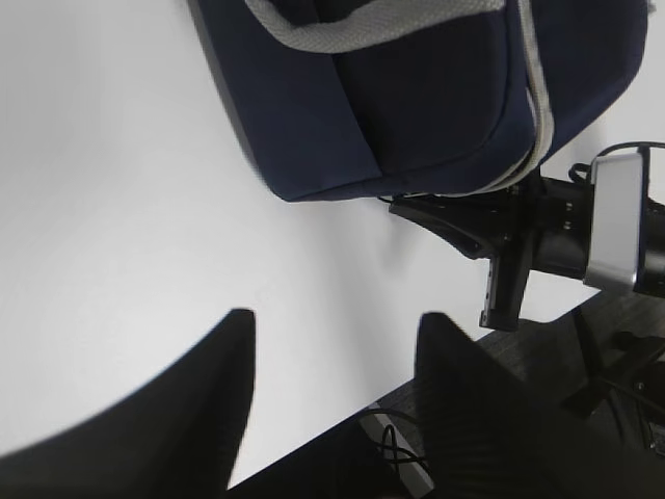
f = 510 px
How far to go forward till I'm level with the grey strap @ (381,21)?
Approx. 10.8 cm.
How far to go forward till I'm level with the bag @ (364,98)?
Approx. 13.5 cm.
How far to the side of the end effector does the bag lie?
1.1 cm to the right.
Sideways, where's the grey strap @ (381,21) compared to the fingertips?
1.6 cm to the right.
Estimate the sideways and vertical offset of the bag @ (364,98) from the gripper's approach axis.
1.1 cm to the right, 4.6 cm up.
